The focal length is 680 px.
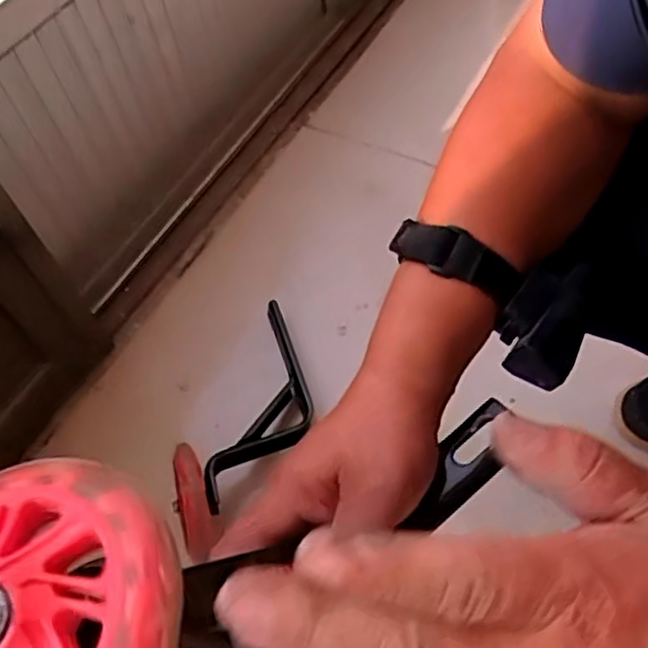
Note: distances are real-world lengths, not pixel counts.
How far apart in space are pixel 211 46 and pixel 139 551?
0.919m

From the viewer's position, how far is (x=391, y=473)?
30.6cm

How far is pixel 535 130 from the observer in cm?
34.7

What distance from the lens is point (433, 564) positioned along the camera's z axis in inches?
7.31

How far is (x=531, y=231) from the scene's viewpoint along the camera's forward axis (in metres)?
0.362

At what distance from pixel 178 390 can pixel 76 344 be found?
130mm

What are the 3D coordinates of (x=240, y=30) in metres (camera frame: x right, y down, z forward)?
(-0.125, -0.440, 1.006)

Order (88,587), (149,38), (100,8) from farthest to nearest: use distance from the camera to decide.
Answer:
(149,38) → (100,8) → (88,587)

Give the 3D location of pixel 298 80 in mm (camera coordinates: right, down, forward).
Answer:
(-38, -367, 1010)

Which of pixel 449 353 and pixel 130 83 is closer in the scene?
pixel 449 353

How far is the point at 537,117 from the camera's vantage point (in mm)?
346

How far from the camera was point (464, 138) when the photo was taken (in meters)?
0.365

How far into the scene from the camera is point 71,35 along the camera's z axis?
2.349 ft

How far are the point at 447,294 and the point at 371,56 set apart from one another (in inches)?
30.71

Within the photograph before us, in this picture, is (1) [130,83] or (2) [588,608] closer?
(2) [588,608]

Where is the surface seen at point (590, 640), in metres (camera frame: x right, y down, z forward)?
(0.073, 0.087, 0.187)

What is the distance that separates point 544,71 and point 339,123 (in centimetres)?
68.0

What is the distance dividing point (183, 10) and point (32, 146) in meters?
0.263

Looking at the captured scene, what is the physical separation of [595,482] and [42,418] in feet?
2.232

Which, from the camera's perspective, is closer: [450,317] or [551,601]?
[551,601]

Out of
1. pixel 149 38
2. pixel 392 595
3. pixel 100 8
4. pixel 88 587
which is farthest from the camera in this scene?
pixel 149 38

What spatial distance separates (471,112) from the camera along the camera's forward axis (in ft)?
1.216

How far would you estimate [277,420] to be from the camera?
73.0cm
